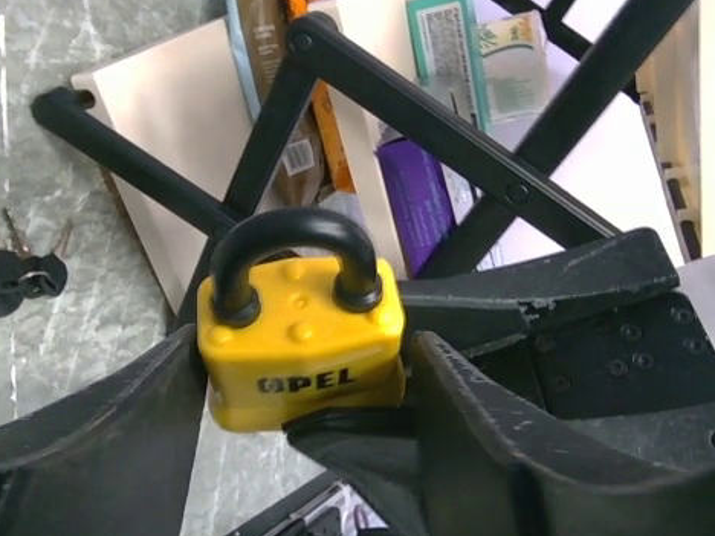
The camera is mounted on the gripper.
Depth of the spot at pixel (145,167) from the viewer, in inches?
15.8 in
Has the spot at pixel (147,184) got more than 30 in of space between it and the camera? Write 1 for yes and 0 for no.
0
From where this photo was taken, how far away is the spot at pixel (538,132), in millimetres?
324 mm
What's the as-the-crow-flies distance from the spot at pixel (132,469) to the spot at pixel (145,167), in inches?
13.6 in
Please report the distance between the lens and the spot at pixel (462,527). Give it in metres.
0.092 m
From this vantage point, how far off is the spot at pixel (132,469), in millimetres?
90 mm
